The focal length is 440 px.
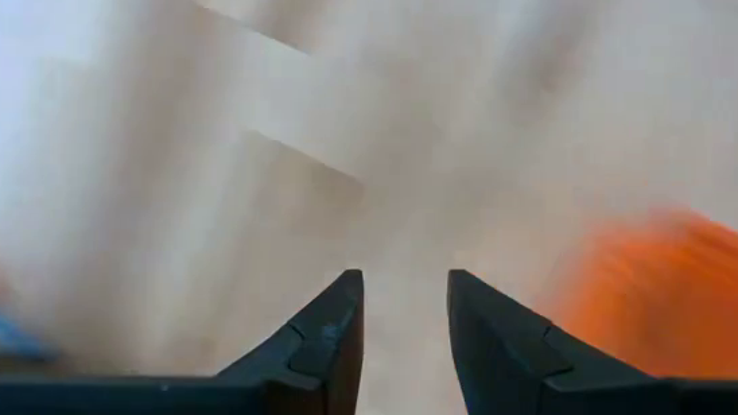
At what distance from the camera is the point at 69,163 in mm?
213

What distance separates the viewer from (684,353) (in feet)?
0.620

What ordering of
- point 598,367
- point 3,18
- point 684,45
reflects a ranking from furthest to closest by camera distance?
1. point 3,18
2. point 684,45
3. point 598,367

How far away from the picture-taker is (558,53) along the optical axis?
0.181 meters

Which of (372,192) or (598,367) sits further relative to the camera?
(372,192)

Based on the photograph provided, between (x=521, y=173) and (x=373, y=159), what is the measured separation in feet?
0.213

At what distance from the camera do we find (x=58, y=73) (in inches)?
8.18

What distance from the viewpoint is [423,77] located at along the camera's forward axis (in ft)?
0.619

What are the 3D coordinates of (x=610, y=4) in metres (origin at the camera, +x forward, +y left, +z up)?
(0.176, -0.098, 0.082)

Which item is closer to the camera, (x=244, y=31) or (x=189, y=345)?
(x=244, y=31)

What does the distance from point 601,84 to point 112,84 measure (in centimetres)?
21.9

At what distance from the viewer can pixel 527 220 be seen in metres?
0.191

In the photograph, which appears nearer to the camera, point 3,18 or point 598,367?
point 598,367

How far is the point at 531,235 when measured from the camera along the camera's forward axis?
19.2 centimetres

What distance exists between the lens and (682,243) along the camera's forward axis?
18.4 cm

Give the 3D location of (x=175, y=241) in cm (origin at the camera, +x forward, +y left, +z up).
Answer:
(21.2, 9.4, -1.7)

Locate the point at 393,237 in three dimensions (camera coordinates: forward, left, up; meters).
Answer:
(0.199, -0.011, -0.014)

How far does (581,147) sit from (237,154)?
5.98 inches

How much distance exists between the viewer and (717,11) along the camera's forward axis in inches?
6.76

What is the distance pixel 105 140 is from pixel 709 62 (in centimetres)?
26.7

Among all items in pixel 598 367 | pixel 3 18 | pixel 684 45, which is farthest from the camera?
pixel 3 18

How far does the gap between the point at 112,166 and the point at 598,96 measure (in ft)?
0.733
